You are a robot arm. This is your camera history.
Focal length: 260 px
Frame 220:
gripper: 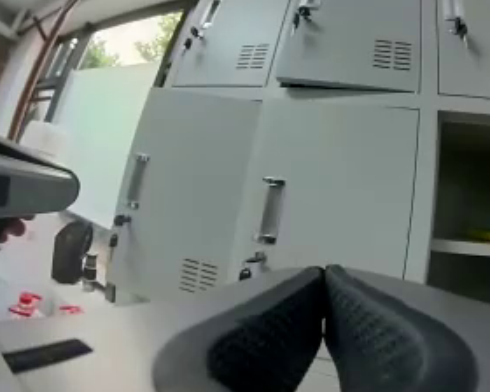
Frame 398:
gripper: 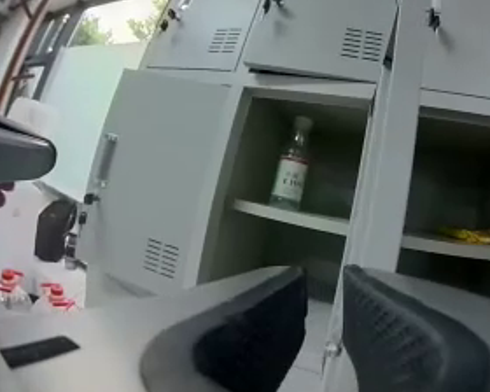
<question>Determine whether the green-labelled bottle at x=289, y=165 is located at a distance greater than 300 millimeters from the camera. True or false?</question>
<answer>true</answer>
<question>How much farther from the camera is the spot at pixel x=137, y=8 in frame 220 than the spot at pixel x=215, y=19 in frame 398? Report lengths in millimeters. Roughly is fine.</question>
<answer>1669 millimeters</answer>
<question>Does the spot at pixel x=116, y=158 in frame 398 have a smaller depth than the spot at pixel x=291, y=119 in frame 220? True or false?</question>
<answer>false</answer>
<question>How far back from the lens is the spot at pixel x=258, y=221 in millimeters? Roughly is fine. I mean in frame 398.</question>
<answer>631 millimeters</answer>
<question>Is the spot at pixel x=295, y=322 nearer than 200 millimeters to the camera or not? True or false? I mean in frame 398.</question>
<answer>true</answer>
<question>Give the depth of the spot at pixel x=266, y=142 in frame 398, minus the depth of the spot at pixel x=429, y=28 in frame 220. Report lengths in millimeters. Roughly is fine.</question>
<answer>236 millimeters</answer>
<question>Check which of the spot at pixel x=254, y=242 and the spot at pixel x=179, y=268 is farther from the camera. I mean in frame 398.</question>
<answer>the spot at pixel x=254, y=242</answer>
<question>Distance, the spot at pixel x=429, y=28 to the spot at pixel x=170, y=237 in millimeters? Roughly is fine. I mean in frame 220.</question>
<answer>633 millimeters</answer>
